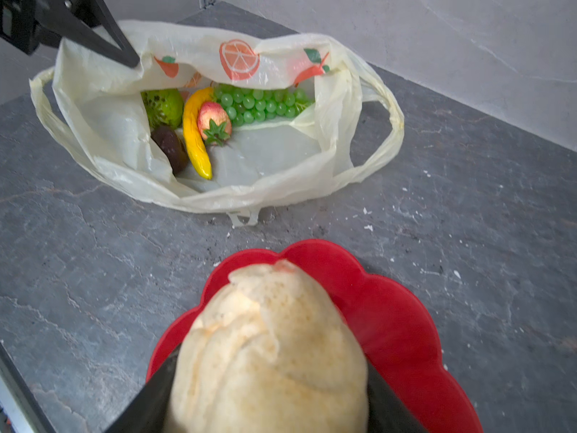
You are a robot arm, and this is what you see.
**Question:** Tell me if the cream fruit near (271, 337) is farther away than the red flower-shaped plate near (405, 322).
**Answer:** nope

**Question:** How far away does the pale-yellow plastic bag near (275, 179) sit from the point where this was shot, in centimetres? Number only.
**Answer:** 23.0

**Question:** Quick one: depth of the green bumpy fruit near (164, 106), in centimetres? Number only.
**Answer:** 33.9

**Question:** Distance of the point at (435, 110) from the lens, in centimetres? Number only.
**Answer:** 47.4

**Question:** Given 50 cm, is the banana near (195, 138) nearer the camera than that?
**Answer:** yep

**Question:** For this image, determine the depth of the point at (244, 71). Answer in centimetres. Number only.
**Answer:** 32.4

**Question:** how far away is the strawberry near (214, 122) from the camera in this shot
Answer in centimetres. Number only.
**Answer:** 33.7

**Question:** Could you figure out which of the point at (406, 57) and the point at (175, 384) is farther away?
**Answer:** point at (406, 57)

